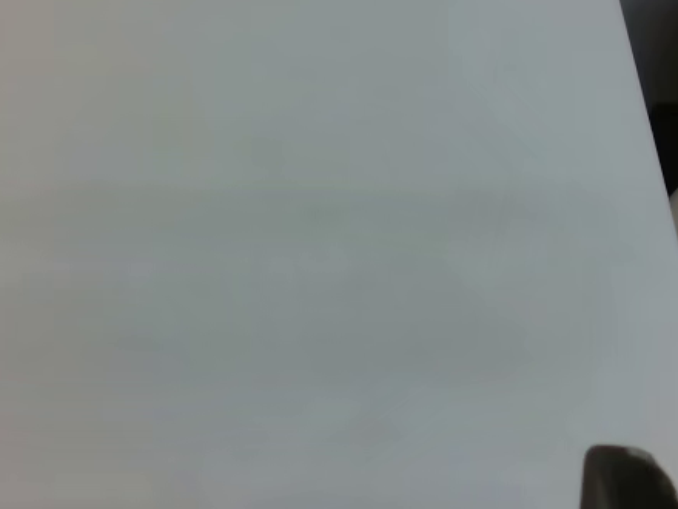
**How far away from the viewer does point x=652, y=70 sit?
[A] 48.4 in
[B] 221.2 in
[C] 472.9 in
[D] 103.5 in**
[A] 48.4 in

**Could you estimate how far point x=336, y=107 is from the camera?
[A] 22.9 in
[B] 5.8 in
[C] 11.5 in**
[A] 22.9 in

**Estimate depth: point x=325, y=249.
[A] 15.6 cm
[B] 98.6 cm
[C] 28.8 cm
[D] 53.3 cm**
[D] 53.3 cm

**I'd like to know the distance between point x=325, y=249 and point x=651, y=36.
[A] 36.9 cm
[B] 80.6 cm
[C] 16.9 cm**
[B] 80.6 cm

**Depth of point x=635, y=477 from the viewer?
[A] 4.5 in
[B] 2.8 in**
[A] 4.5 in

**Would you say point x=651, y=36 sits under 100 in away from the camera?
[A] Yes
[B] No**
[A] Yes

